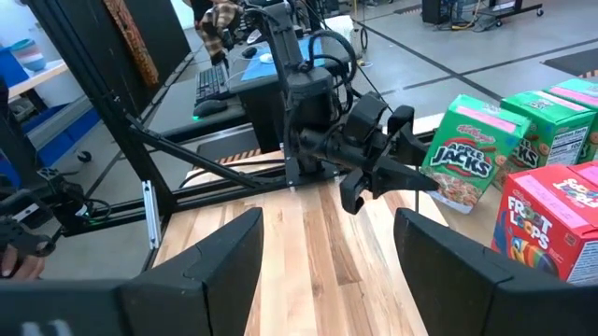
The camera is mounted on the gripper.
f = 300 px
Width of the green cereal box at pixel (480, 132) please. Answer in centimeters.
Approximately 7.3 centimeters

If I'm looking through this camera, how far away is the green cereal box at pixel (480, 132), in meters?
Approximately 0.312 meters

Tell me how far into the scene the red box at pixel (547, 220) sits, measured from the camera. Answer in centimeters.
Approximately 20.8 centimeters

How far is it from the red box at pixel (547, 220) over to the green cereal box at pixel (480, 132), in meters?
Approximately 0.129 meters

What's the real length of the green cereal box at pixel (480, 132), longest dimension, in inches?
Approximately 5.2 inches

